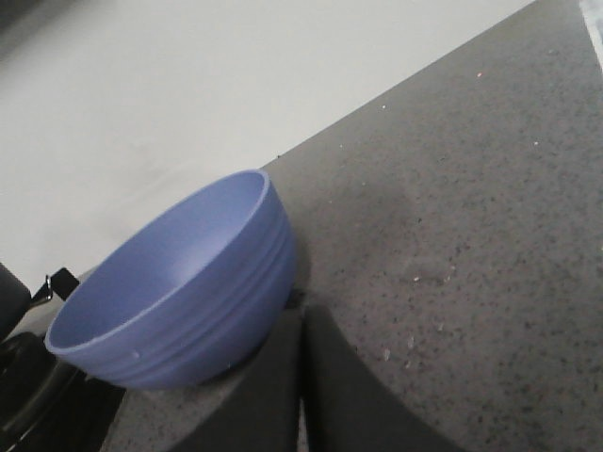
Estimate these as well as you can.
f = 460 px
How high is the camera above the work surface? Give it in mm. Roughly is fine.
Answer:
144
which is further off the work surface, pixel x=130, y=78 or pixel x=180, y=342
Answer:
pixel x=130, y=78
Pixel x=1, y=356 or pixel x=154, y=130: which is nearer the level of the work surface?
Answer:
pixel x=1, y=356
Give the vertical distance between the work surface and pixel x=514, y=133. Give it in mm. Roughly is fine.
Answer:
0
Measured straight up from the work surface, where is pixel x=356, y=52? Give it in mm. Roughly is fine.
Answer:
56
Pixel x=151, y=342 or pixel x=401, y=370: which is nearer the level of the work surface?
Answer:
pixel x=401, y=370
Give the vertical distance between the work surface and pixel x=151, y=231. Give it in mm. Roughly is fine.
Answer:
64
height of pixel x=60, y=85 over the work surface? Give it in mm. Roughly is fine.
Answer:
202
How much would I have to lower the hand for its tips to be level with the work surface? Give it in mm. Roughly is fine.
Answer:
75
